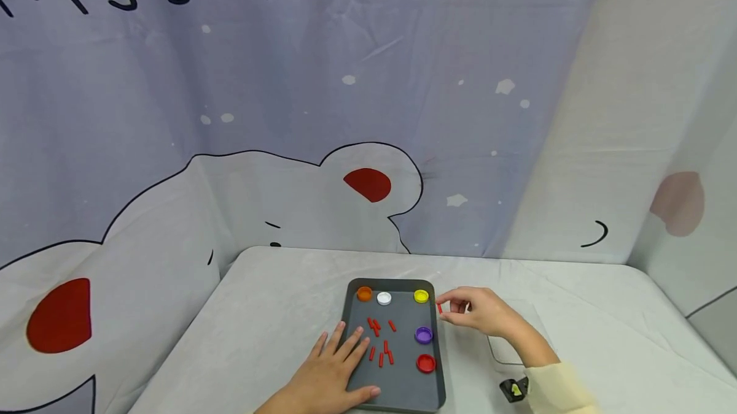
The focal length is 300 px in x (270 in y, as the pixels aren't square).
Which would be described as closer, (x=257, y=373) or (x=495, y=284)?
(x=257, y=373)

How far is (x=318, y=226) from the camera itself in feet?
2.54

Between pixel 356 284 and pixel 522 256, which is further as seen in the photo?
pixel 522 256

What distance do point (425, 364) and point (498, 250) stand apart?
0.37 meters

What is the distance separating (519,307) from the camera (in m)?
0.57

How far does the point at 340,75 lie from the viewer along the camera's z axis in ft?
1.75

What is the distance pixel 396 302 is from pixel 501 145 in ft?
1.38

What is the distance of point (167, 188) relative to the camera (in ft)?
1.95

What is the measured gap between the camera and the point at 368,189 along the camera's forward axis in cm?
68.5

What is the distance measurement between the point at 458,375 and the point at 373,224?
384 millimetres

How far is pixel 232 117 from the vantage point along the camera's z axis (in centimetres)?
59.9

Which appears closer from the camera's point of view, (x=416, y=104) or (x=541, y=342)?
(x=541, y=342)

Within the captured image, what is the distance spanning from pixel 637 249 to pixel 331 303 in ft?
2.41

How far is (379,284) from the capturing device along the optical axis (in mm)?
689

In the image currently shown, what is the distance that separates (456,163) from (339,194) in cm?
27.3

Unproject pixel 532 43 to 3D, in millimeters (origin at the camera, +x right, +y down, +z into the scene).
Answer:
(262, -288, 483)

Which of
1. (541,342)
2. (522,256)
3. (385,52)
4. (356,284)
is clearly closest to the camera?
(541,342)

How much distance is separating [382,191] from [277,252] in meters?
0.36

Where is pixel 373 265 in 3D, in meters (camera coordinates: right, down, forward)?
(0.014, 0.164, 0.766)

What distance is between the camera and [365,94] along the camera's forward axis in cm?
55.0

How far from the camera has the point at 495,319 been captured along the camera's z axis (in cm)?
45.0

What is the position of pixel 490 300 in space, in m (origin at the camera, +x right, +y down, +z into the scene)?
(0.191, 0.163, 0.472)

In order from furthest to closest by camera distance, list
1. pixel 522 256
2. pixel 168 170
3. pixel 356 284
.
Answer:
1. pixel 522 256
2. pixel 356 284
3. pixel 168 170
